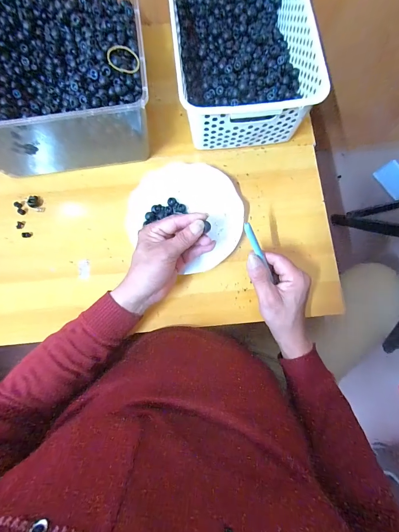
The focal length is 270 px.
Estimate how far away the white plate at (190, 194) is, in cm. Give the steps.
Endpoints: (125, 218), (244, 218)
Real size ≈ 19.5 cm
Apparent size = 244 − 125 = 119 px
Depth = focal length × real size ÷ apparent size = 270 × 19.5 ÷ 119 = 44.2 cm
